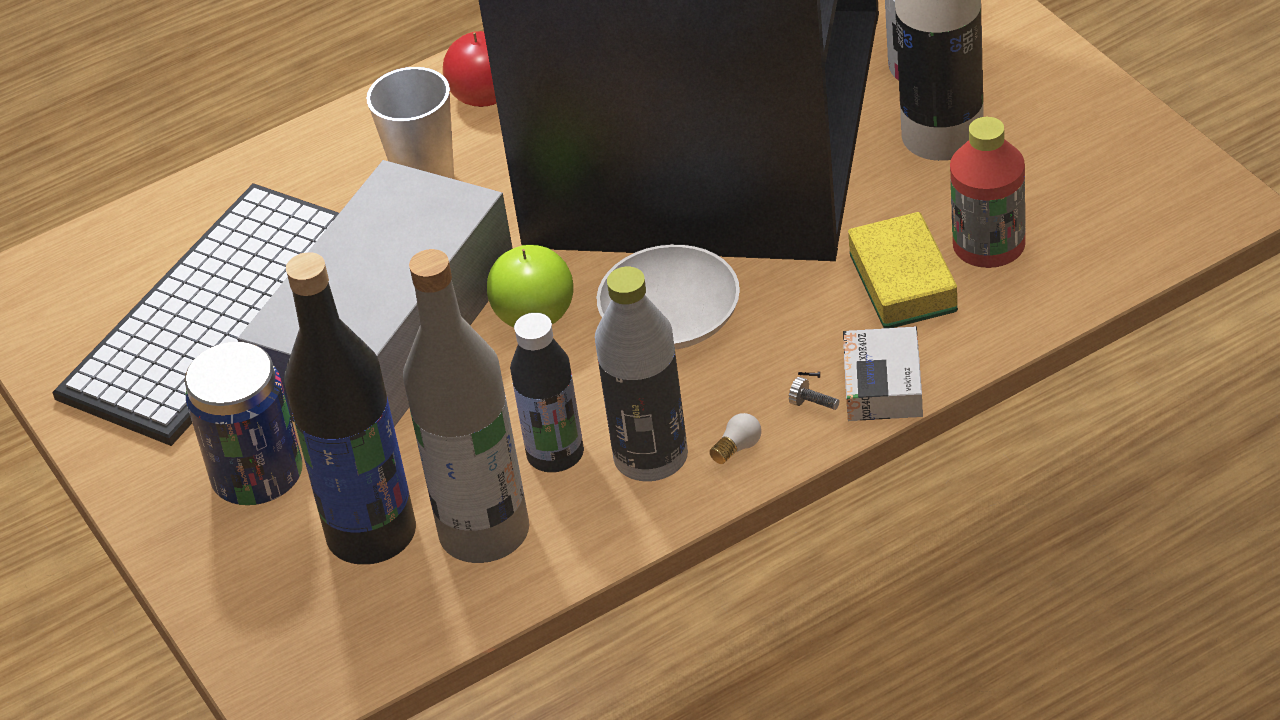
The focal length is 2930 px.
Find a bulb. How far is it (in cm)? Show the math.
Pixel: (736, 437)
Endpoints: (714, 460), (755, 418)
Span in pixels = √((755 − 714)² + (460 − 418)²) = 59 px
Actual span ≈ 5.0 cm
Distance from the camera = focal length × actual span / span in pixels = 2930 × 5.0 / 59 = 248.3 cm
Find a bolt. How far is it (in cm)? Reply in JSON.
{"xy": [805, 393], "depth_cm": 246.8}
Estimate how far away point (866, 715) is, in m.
3.109
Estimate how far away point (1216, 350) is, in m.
3.436
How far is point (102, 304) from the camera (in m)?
2.657
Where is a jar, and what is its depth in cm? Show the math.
Pixel: (242, 423)
Endpoints: (219, 345), (266, 501)
Span in pixels = √((266 − 219)² + (501 − 345)²) = 163 px
Actual span ≈ 13.9 cm
Distance from the camera = focal length × actual span / span in pixels = 2930 × 13.9 / 163 = 249.9 cm
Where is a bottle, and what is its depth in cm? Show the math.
Pixel: (345, 426)
Endpoints: (294, 419), (386, 396)
Span in pixels = √((386 − 294)² + (419 − 396)²) = 95 px
Actual span ≈ 7.4 cm
Distance from the camera = focal length × actual span / span in pixels = 2930 × 7.4 / 95 = 228.2 cm
